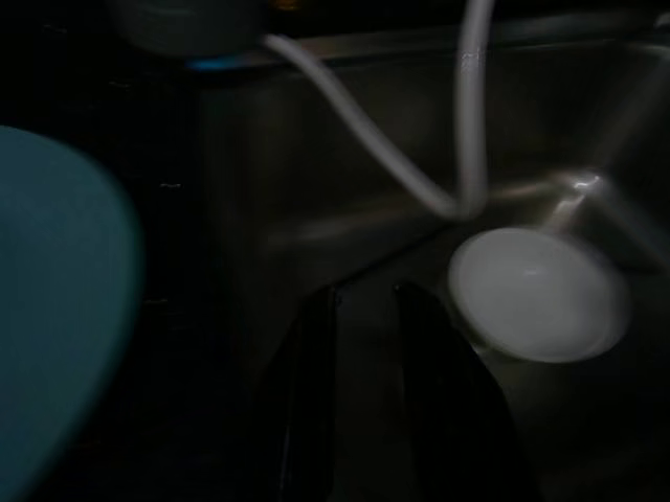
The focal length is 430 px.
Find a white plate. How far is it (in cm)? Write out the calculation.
Pixel: (539, 295)
Endpoints: (448, 285), (629, 305)
Span in pixels = sqrt((629 - 448)^2 + (305 - 285)^2) = 182 px
Actual span: about 19.2 cm
Distance = focal length * actual span / span in pixels = 430 * 19.2 / 182 = 45.4 cm
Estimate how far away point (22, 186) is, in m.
0.18
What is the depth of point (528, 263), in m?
0.45
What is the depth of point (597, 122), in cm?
47.4
